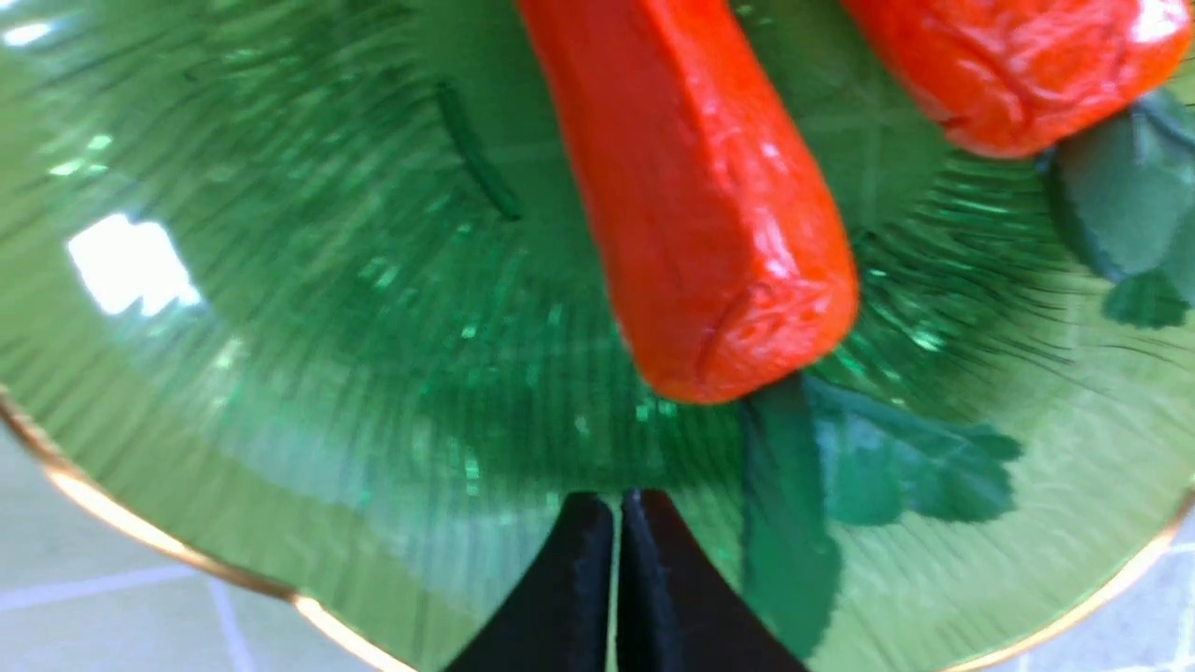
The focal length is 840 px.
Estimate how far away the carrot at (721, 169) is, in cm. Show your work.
Physical size ≈ 3.5 cm
Opposite edges: (587, 212), (804, 143)
Apparent size = √((804 − 587)² + (212 − 143)²) = 228 px
Depth = focal length × physical size / apparent size = 840 × 3.5 / 228 = 12.9 cm
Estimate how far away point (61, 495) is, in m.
0.165
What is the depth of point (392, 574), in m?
0.148
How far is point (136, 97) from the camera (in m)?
0.128
